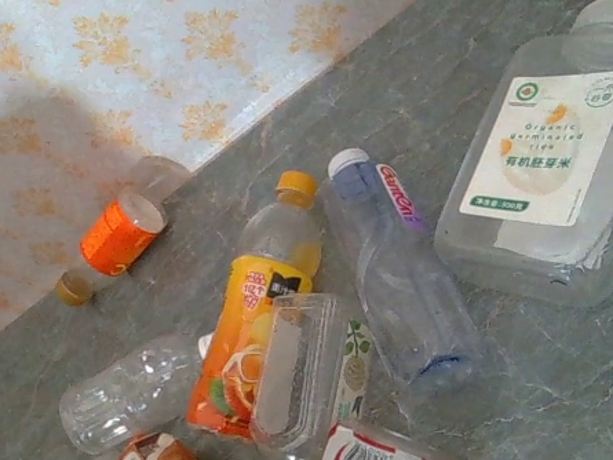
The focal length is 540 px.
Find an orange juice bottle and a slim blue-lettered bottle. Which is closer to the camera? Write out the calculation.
Orange juice bottle: at (280, 243), depth ~ 38.6 cm
Slim blue-lettered bottle: at (426, 338), depth ~ 28.5 cm
Compare the depths: 28.5 < 38.6
Closer to the camera: slim blue-lettered bottle
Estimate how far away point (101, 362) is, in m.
0.583
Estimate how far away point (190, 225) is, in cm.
56.3
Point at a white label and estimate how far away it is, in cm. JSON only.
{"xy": [546, 142], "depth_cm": 27.9}
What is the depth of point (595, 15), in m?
0.290
